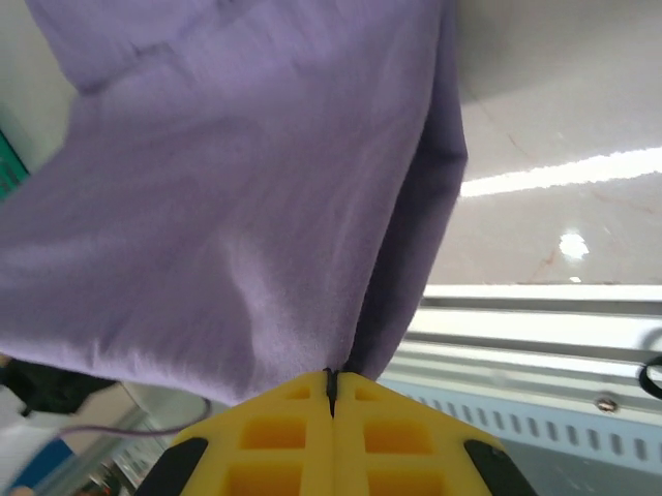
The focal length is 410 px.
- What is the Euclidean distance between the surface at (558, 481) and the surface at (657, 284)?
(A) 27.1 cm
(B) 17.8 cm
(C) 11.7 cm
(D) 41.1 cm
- B
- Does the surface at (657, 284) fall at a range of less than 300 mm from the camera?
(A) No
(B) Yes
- B
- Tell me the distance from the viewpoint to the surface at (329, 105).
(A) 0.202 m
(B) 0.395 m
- A
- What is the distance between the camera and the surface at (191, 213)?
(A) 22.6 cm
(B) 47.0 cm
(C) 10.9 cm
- A
